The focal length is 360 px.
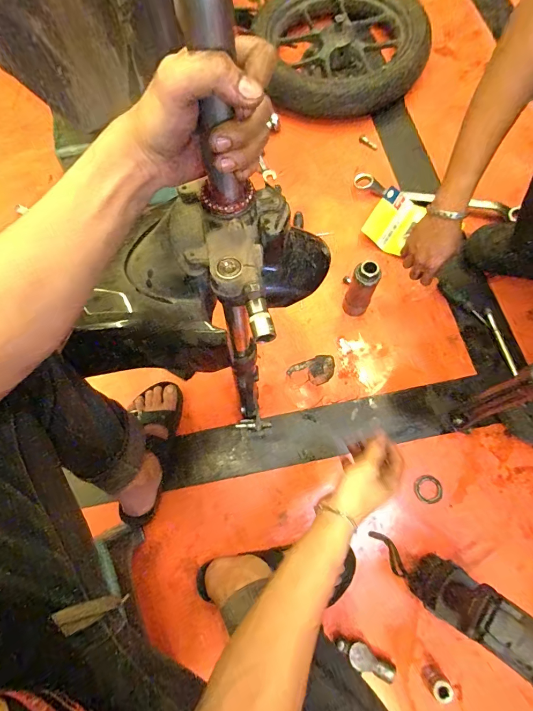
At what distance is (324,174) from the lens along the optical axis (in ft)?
3.084

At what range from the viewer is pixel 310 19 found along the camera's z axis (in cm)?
111.4

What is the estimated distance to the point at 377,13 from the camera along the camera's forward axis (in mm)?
1072

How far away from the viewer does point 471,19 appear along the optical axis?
1142 millimetres

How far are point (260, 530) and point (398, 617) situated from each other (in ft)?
0.917

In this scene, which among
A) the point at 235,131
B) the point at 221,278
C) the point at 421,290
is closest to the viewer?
the point at 235,131

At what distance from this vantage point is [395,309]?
0.820m

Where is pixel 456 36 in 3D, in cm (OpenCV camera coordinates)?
(57.2, -96.0, 113.1)

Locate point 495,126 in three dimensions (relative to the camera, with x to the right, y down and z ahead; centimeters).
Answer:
(34.5, -34.4, 56.4)

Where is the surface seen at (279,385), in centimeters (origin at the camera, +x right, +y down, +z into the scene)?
(2.5, 6.6, 76.4)

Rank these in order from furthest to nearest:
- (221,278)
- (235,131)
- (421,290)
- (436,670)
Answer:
1. (421,290)
2. (436,670)
3. (221,278)
4. (235,131)

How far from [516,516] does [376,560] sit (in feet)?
0.889

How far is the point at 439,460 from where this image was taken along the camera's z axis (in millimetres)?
707

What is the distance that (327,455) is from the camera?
0.701m

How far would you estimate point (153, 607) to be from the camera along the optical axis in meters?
0.607

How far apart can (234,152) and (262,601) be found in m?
0.420

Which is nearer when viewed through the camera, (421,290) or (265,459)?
(265,459)

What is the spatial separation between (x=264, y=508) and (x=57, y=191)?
60.9cm

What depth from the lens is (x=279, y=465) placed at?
0.705 m

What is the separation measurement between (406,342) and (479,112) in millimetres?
406

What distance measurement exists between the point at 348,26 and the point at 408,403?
3.541 ft

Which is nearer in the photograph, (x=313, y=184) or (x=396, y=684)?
(x=396, y=684)

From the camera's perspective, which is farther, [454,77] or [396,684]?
[454,77]
